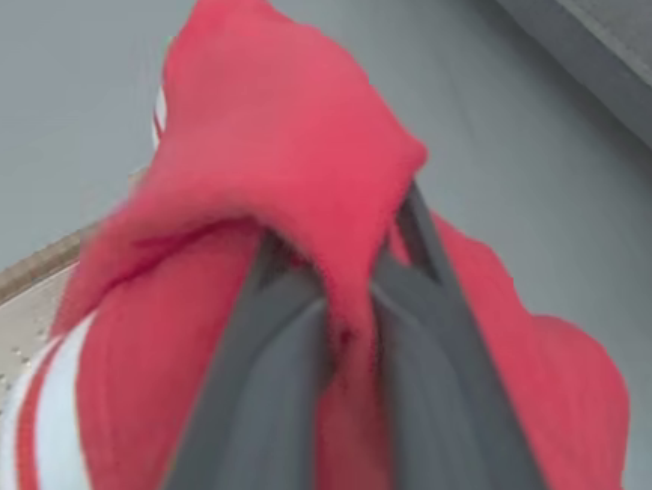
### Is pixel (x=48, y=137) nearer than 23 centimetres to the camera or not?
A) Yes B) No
B

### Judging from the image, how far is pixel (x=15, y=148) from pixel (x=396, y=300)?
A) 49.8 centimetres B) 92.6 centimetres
A

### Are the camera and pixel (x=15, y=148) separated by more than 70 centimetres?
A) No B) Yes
A

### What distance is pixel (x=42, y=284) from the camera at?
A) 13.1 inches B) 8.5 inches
A

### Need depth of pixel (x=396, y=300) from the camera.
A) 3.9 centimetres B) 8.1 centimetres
B

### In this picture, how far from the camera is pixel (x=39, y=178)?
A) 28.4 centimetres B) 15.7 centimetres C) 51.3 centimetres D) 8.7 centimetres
C

